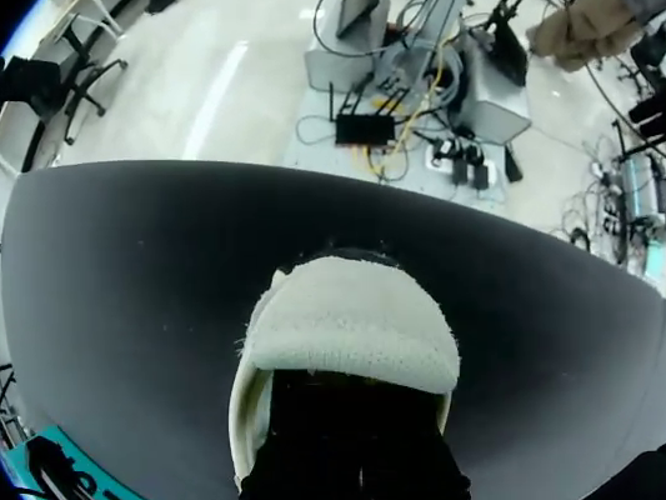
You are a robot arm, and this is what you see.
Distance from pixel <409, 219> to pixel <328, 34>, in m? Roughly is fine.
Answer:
0.80
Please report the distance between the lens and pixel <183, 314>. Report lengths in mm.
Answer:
159
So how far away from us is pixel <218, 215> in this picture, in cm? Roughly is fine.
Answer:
16
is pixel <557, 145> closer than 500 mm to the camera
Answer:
No
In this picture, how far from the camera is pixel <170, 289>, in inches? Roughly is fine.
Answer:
6
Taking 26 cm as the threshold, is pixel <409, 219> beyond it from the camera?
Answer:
No
